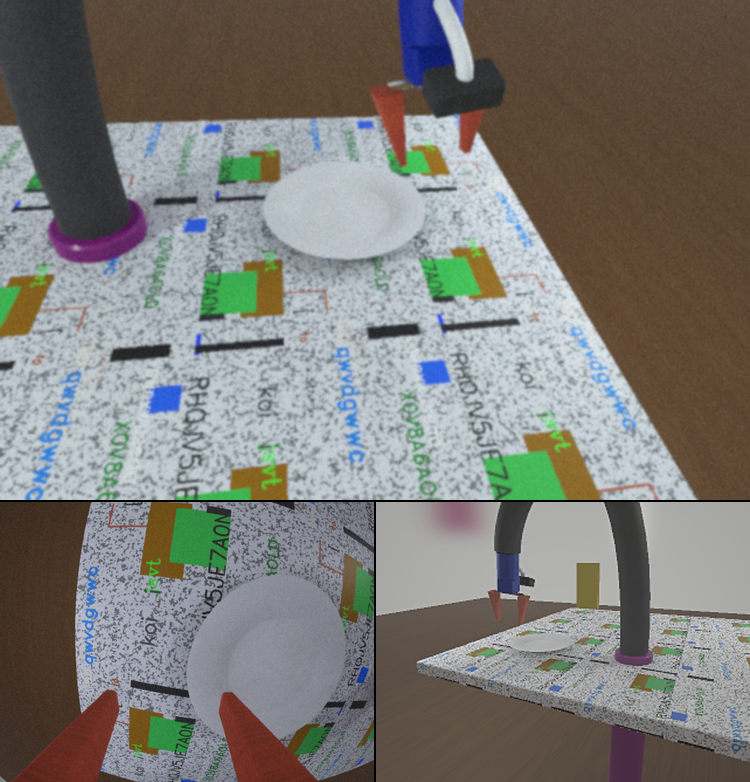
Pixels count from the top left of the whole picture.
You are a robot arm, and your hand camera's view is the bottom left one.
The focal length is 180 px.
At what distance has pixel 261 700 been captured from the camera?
175mm

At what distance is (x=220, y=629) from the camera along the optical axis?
0.491ft

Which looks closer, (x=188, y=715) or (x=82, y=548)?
(x=82, y=548)

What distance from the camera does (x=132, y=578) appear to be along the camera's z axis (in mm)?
152

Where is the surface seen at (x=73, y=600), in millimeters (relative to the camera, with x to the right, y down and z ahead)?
(-554, -204, 755)

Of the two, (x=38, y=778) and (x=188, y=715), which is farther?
(x=188, y=715)

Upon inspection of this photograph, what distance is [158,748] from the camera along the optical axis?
0.661ft

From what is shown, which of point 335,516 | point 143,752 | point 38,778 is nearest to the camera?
point 38,778

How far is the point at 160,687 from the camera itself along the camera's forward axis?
17.8 cm

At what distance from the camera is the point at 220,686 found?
167mm

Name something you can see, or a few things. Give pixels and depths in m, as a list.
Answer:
- plate (268,654): 0.162 m

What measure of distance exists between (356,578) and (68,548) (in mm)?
1038

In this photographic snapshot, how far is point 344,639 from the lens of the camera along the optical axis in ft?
0.475

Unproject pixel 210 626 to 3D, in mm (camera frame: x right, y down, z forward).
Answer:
(20, -12, 148)

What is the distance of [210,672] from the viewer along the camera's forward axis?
0.161m

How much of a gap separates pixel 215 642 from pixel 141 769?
0.715ft

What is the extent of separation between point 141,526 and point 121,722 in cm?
21.3
